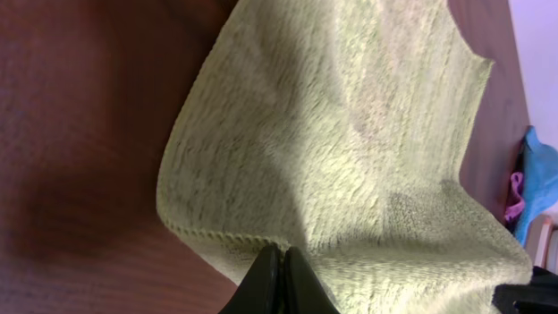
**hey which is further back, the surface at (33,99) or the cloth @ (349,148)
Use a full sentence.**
Of the surface at (33,99) and the cloth @ (349,148), the one farther from the camera is the cloth @ (349,148).

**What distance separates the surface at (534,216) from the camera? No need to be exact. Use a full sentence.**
The picture puts the surface at (534,216) at a depth of 555 millimeters.

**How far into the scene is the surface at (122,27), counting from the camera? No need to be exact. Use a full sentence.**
From where the picture was taken, the surface at (122,27) is about 101 millimeters away.

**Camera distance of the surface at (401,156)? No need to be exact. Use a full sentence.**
Relative to the camera, the surface at (401,156) sits at a depth of 237 millimeters.

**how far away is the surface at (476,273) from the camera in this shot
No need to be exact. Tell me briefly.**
The camera depth at the surface at (476,273) is 212 millimeters.

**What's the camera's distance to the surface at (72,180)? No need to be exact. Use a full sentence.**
The surface at (72,180) lies at roughly 97 millimeters from the camera.

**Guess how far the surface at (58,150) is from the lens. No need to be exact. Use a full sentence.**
From the viewpoint of this photo, the surface at (58,150) is 94 millimeters away.

